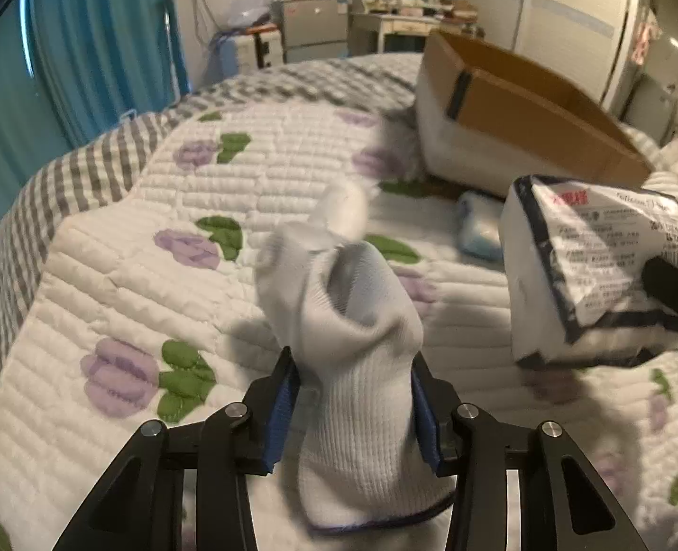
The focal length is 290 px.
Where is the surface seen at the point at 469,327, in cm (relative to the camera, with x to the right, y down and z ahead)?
(7.9, 3.2, 16.3)

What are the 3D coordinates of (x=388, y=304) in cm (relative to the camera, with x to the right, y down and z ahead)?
(1.5, 0.9, 9.0)

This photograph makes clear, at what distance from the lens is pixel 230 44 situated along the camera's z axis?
3.563 ft

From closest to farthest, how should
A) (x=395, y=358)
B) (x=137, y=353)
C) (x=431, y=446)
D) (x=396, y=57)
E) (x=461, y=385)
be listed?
(x=431, y=446), (x=395, y=358), (x=137, y=353), (x=461, y=385), (x=396, y=57)

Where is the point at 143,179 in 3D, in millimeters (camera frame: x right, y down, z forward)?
(-171, -84, 204)

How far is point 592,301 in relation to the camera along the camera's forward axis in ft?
0.26

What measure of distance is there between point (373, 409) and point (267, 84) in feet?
1.21

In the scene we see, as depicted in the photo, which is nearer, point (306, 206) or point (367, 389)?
point (367, 389)

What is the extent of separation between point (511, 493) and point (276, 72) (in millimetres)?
506

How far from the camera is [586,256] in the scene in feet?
0.29

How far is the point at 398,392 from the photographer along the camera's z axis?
3.45 inches

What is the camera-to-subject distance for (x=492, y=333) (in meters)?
0.16

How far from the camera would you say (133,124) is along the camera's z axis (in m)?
0.27

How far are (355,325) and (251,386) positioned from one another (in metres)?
0.04

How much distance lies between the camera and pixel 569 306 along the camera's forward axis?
0.08m

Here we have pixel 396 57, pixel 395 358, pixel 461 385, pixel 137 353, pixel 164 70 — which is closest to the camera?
pixel 395 358

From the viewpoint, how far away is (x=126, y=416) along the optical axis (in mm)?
94

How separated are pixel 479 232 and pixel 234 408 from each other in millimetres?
173

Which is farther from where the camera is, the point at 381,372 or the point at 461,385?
the point at 461,385

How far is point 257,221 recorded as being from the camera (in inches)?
7.88

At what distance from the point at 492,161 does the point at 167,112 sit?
1.268 feet

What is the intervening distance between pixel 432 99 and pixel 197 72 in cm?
187.8
